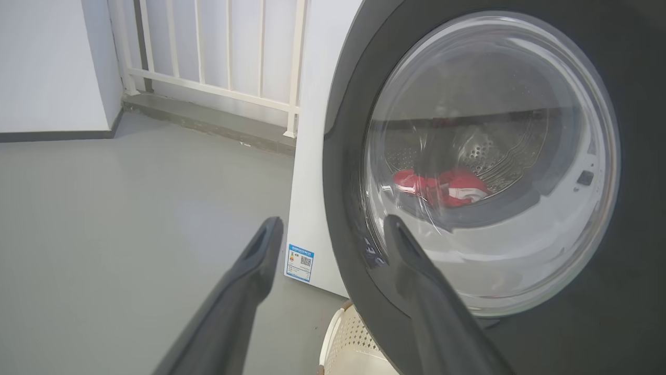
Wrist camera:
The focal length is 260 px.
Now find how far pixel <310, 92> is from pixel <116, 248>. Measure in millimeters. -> 679 mm
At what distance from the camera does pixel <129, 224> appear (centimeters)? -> 75.6 cm
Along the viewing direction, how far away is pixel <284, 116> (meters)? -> 1.296 m
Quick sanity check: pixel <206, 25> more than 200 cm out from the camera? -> nope
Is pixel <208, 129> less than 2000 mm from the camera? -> yep
